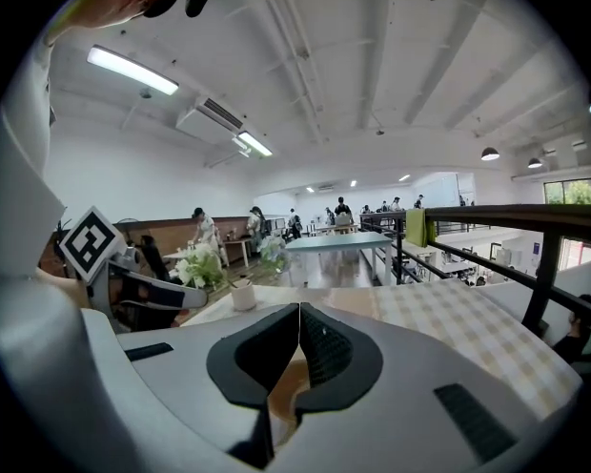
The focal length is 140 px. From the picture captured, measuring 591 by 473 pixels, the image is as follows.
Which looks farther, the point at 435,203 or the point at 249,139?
the point at 435,203

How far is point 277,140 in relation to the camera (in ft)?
11.124

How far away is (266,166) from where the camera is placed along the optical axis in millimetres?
4224

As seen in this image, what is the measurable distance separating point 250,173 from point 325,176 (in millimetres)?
2471

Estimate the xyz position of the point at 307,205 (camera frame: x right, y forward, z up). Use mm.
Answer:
(456, 5420, 1190)

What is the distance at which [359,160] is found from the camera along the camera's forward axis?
3.397m

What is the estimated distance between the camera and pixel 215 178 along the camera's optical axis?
10.654ft

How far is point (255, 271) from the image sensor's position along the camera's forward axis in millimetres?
3067

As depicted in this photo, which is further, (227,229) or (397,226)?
(227,229)

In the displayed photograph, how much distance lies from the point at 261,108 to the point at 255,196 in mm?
2743

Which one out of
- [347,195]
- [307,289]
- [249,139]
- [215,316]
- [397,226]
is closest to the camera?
[215,316]

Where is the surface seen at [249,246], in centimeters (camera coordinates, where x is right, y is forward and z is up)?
(-144.1, 438.6, -31.4)

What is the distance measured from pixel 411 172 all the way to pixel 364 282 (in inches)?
169.18

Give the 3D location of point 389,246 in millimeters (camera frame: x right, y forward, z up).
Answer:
(891, 1215, -98)

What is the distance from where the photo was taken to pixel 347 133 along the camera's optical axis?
3252 mm

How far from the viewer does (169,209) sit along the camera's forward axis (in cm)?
220.8

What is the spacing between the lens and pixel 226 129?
6.377ft

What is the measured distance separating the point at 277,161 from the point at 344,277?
12.298 ft

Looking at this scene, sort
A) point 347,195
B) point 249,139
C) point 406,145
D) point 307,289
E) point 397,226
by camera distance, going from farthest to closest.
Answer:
point 347,195 > point 406,145 > point 249,139 > point 397,226 > point 307,289

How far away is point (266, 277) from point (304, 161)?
129.03 inches

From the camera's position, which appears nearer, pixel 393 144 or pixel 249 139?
pixel 249 139

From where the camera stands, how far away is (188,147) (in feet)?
8.067

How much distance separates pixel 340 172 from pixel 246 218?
122.41 inches
